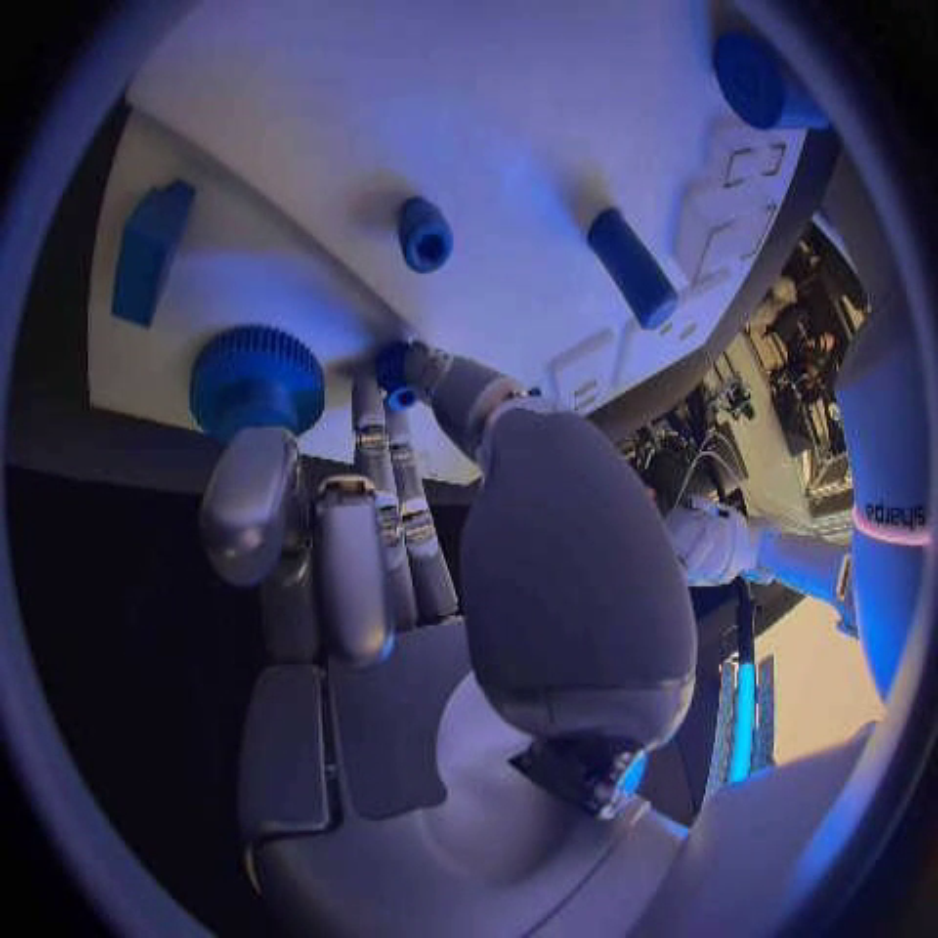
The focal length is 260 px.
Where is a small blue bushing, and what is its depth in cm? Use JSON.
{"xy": [425, 235], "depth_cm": 5.4}
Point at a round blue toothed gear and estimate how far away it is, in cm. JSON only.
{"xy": [249, 376], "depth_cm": 8.1}
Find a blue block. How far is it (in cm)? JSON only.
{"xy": [634, 268], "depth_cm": 6.8}
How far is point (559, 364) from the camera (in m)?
0.17
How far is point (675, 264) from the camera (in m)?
0.11
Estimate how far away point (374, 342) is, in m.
0.11
